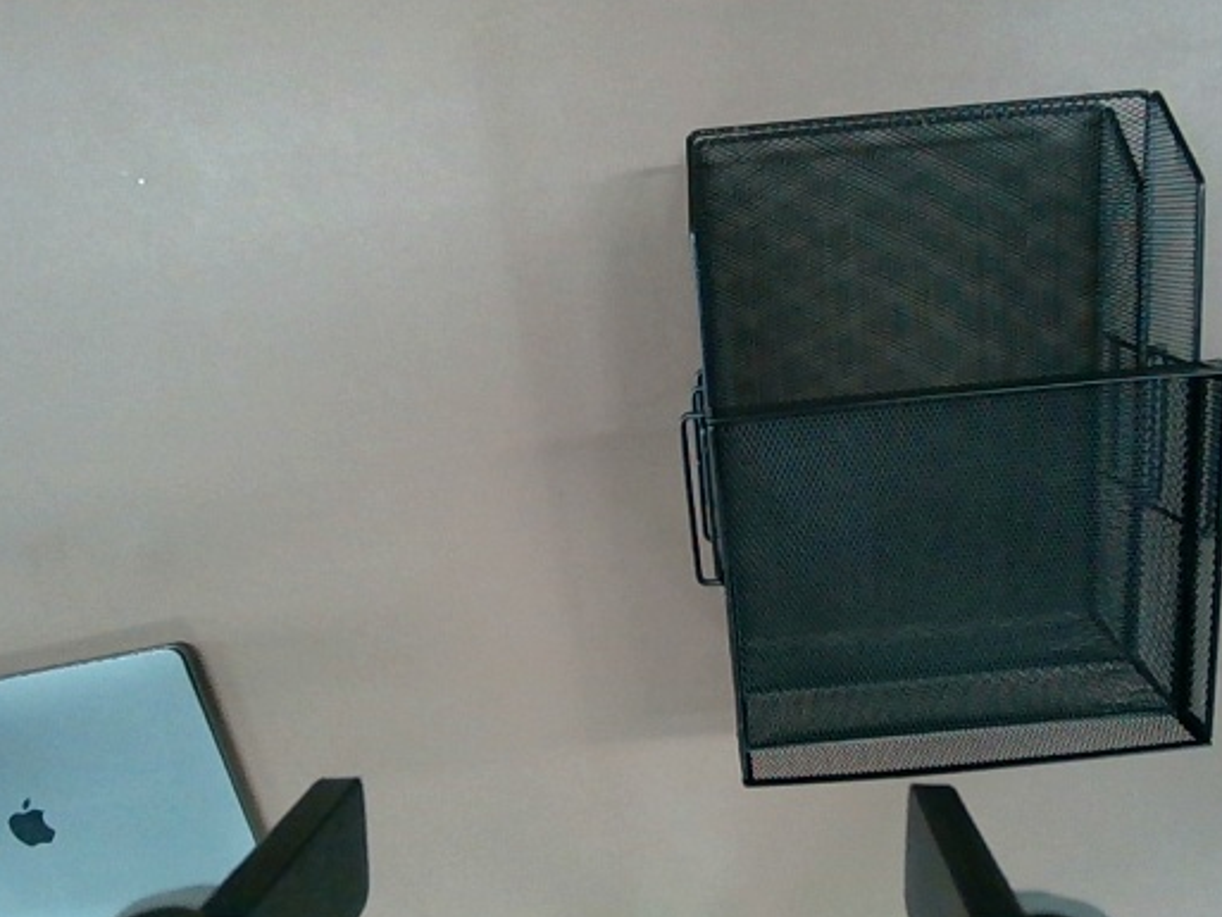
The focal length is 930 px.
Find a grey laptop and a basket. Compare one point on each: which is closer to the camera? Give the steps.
Grey laptop: pixel (89, 784), depth ≈ 64.4 cm
Basket: pixel (956, 427), depth ≈ 58.3 cm
Comparison: 58.3 < 64.4
Answer: basket
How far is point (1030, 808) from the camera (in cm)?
66.3
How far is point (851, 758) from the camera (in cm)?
48.7
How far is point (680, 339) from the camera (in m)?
0.573
